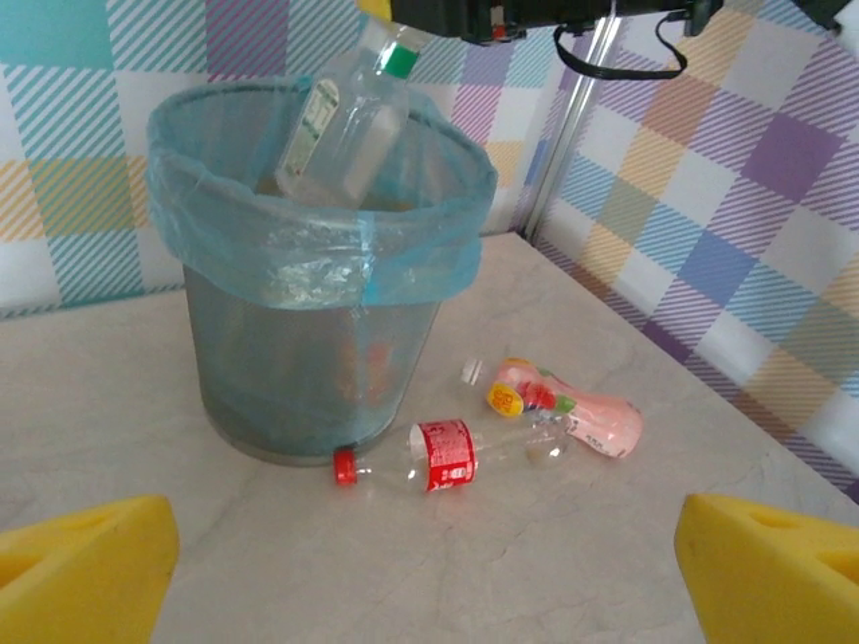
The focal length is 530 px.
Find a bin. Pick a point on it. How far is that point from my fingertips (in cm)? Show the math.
Where the fingertips would meet: at (426, 523), depth ~ 9.3 cm
Bin: at (314, 301), depth ~ 32.9 cm
Ahead = object depth - fingertip depth = 32.9 - 9.3 = 23.6 cm
Right of the fingertips ~ -6.8 cm
Down from the fingertips ~ -4.9 cm
Straight-line distance = sqrt(ahead**2 + right**2 + down**2) = sqrt(23.6**2 + (-6.8)**2 + (-4.9)**2) = 25.0 cm
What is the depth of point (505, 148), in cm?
88.7
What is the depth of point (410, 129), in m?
0.503
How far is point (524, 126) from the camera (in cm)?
88.1
